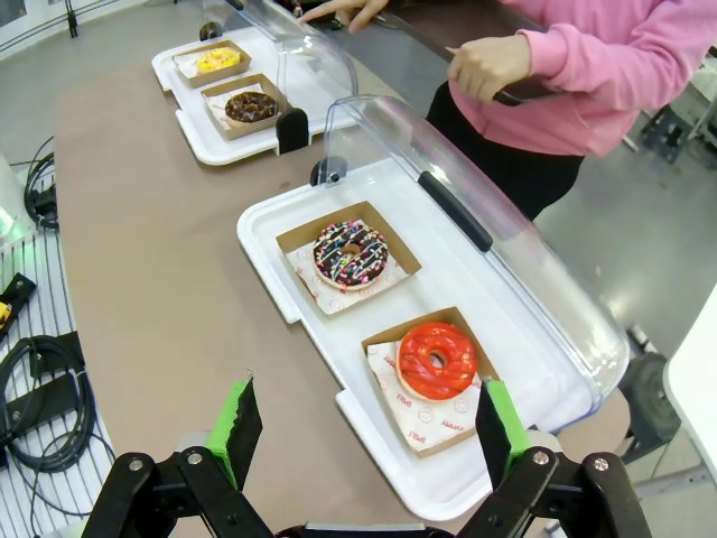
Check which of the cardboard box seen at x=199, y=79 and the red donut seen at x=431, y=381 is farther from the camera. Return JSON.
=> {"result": "cardboard box"}
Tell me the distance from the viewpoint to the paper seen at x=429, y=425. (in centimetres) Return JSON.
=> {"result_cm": 42.4}
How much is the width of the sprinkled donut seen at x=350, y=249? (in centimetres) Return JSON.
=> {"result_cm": 9.1}
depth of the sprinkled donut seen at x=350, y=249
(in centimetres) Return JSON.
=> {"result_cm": 50.1}
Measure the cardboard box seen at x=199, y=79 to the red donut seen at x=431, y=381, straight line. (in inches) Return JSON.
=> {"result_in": 27.6}
